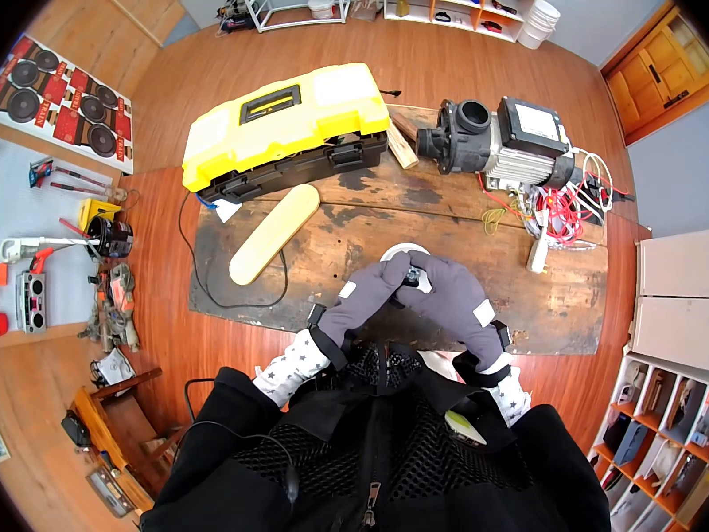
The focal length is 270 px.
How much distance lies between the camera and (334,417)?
0.262 meters

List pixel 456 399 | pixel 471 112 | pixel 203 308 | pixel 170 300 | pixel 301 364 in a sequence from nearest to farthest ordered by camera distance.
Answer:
1. pixel 456 399
2. pixel 301 364
3. pixel 471 112
4. pixel 203 308
5. pixel 170 300

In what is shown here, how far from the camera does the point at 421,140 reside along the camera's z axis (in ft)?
1.578

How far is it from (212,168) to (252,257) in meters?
0.248

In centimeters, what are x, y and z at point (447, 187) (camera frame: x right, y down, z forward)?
(21.6, -18.6, 59.3)

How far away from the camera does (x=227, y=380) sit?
0.306 m

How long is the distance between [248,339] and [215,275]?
91.2 centimetres

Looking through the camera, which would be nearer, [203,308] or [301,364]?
[301,364]

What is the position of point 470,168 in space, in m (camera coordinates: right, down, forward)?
(0.214, -0.183, 0.451)

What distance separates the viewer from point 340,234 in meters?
0.615

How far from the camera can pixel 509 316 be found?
568 mm

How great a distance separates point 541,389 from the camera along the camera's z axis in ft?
4.299

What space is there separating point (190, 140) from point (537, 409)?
0.771m

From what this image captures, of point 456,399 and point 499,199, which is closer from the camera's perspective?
point 456,399

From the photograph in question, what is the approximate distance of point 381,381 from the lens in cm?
38.4

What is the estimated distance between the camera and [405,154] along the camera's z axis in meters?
0.579

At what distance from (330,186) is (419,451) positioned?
1.841 ft

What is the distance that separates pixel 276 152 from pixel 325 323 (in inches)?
11.80

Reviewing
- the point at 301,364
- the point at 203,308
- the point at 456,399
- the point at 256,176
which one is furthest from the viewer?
the point at 203,308

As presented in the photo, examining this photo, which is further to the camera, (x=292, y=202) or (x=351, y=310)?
(x=292, y=202)

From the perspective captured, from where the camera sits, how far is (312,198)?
603 millimetres

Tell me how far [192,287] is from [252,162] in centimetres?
40.4

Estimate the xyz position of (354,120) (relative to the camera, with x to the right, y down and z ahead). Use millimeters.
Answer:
(-1, -243, 409)
